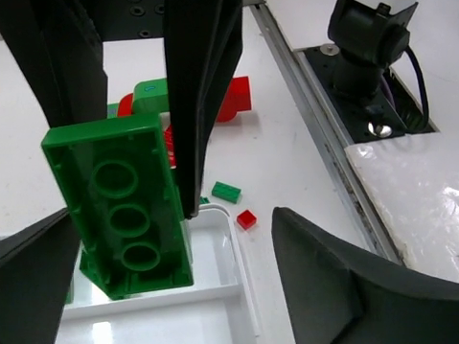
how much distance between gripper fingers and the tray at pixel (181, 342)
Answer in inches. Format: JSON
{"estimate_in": 9.7}
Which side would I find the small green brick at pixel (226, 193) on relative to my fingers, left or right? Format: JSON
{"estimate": "right"}
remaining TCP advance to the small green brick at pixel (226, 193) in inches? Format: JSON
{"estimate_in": 7.1}
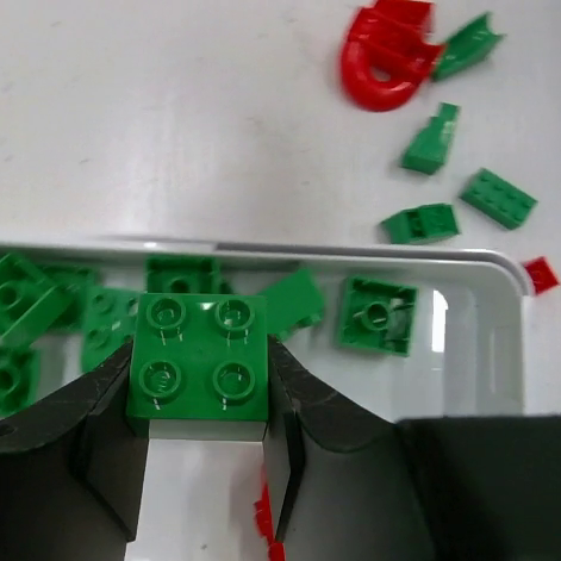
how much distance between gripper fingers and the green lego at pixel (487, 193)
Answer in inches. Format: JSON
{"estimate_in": 6.9}
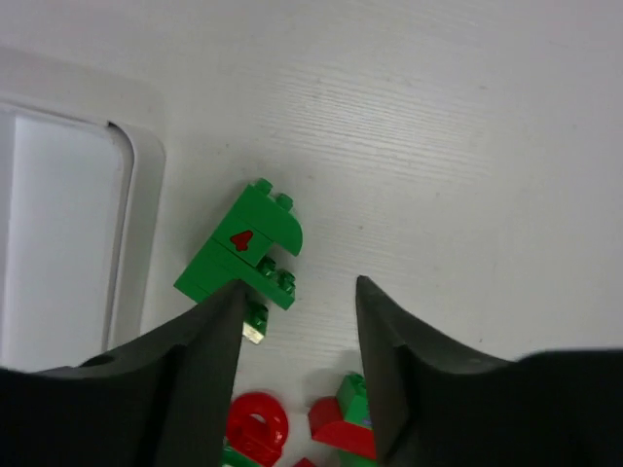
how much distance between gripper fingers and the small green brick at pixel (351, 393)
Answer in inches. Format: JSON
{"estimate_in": 5.5}
